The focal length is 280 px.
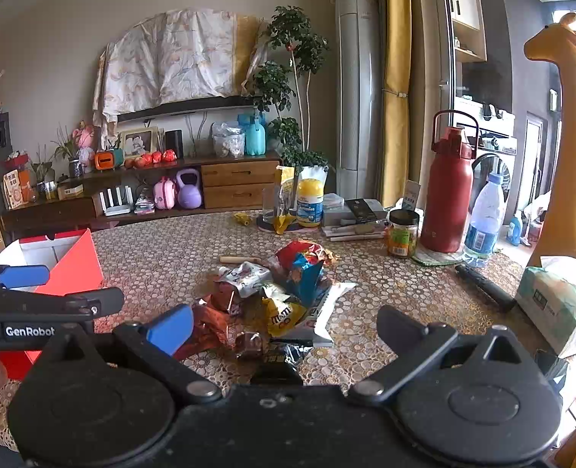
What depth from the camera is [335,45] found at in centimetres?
163.2

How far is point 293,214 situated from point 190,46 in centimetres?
160.8

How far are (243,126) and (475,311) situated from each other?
171.5cm

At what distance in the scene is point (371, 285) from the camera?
45.8 centimetres

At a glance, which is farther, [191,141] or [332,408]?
[191,141]

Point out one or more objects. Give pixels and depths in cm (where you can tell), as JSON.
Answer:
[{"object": "water bottle", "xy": [485, 221]}, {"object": "yellow packet", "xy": [283, 315], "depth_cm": 35.3}, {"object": "jar", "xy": [403, 233], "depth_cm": 51.6}]

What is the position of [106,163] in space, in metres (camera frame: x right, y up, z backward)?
(-1.285, 0.503, -1.670)

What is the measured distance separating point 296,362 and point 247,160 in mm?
1564

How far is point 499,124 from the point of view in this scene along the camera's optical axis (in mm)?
1462

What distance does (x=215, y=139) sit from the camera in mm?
1715

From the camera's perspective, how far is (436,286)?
44.1cm

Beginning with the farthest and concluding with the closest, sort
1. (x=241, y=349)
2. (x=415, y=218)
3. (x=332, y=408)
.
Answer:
(x=415, y=218)
(x=241, y=349)
(x=332, y=408)

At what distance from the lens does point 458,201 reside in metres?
0.506

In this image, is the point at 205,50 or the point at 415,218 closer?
the point at 415,218

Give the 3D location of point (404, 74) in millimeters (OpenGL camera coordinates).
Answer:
(690, 953, -1393)

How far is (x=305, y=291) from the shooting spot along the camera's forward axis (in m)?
0.376

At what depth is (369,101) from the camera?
156.8 centimetres

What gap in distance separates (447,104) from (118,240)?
5.406 ft
